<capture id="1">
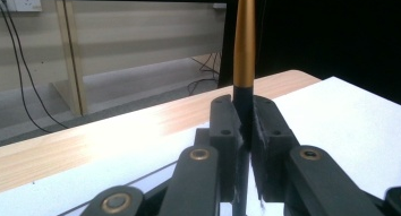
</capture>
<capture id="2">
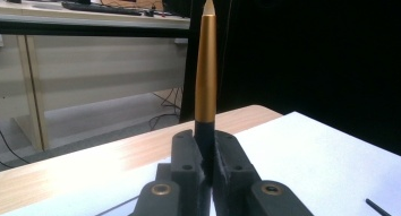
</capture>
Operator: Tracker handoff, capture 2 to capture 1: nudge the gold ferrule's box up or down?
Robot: up
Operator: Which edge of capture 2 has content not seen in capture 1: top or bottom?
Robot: top
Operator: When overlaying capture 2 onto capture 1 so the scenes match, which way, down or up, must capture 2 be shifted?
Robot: up
